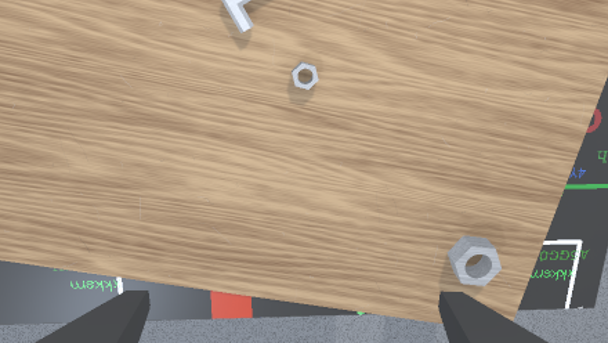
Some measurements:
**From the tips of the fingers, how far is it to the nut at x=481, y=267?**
32.6 centimetres

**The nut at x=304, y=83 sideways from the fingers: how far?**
right: 0.6 centimetres

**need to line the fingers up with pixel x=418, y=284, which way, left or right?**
right

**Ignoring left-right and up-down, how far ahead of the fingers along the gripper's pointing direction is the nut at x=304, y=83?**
24.7 centimetres

